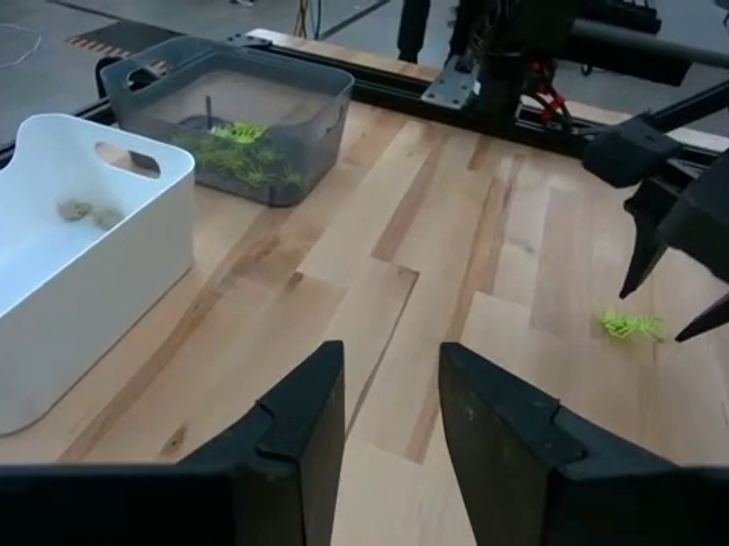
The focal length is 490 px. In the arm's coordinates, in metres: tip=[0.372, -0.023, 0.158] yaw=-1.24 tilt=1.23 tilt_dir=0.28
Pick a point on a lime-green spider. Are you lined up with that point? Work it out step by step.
Lime-green spider: pixel (623, 325)
Spot straight below the gripper: below the picture
Error right in the picture ≈ 0.216 m
Error up in the picture ≈ 0.184 m
Picture right, in the arm's axes = (cos(yaw), sin(yaw)) = (cos(-1.24), sin(-1.24)) = (0.325, -0.946)
Picture up, in the arm's axes = (-sin(yaw), cos(yaw)) = (0.946, 0.325)
Move = error right × picture right + error up × picture up = 0.216 × (0.325, -0.946) + 0.184 × (0.946, 0.325) = (0.244, -0.145) m
Target = tip + move = (0.372, -0.023) + (0.244, -0.145) = (0.616, -0.168) m
Length of the move = √(0.244² + (-0.145)²) = 0.284 m
Lined up (within 0.02 m)? 0.284 ≥ 0.02, so no
